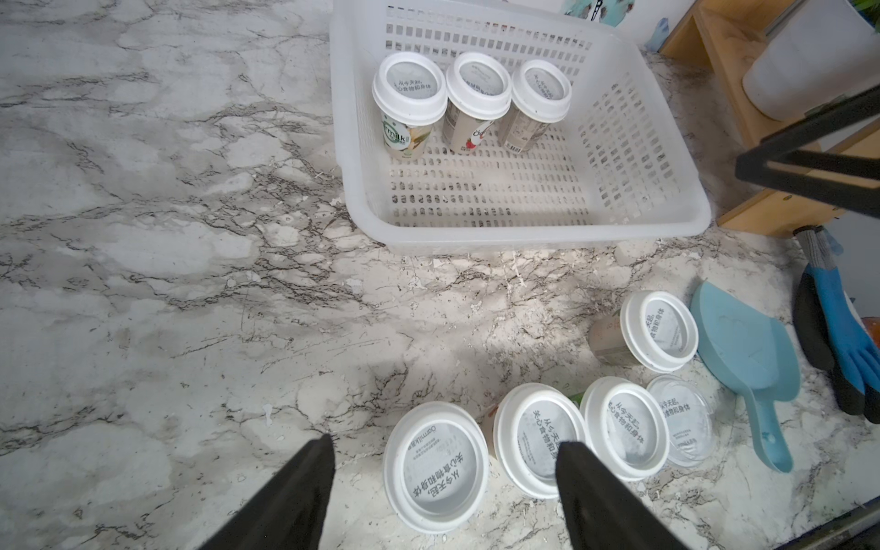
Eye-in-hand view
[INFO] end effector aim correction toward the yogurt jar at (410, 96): 3.1 cm left, 10.2 cm up
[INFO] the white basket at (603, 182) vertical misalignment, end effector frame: 1.8 cm up
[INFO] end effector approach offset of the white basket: 32.6 cm
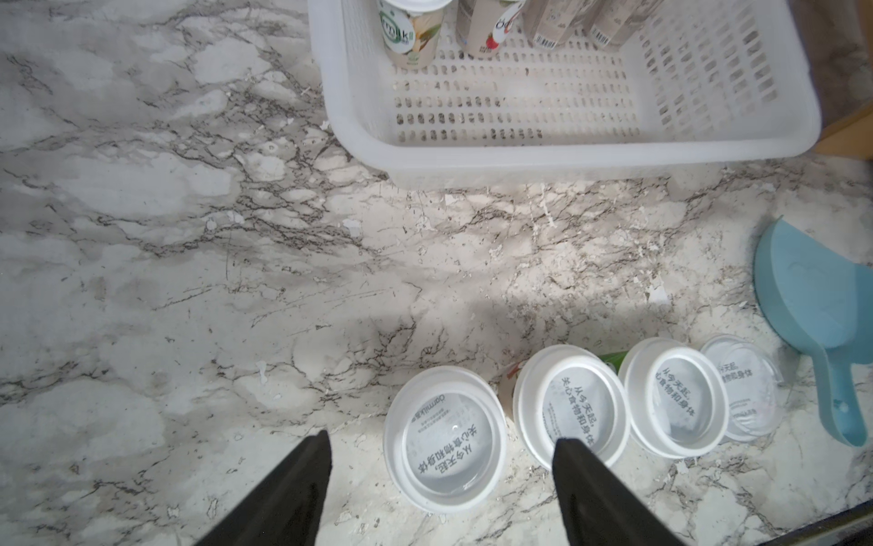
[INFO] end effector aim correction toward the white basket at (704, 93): 22.4 cm right, 10.2 cm up
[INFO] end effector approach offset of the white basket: 23.5 cm
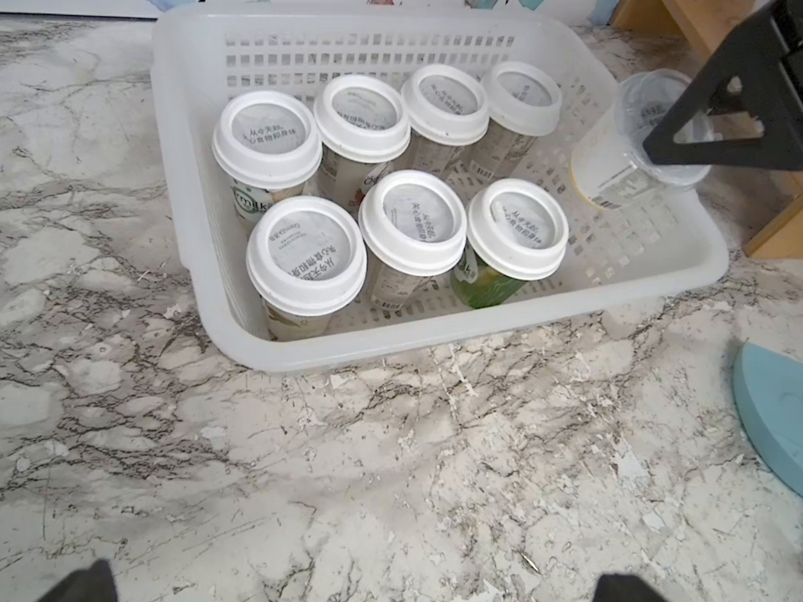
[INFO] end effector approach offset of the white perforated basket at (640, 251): 27.9 cm
